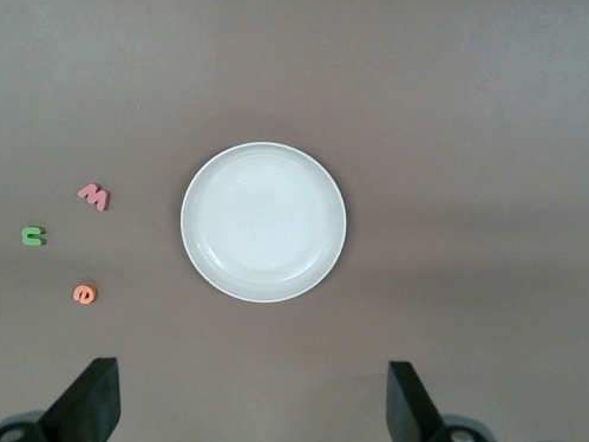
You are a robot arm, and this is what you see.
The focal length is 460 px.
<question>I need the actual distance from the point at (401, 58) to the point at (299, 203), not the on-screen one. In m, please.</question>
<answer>0.209 m</answer>
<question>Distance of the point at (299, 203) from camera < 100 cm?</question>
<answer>yes</answer>
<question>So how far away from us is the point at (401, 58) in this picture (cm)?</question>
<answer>52.6 cm</answer>
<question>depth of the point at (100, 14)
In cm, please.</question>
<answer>51.1 cm</answer>
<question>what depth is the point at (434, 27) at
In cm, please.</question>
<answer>51.8 cm</answer>
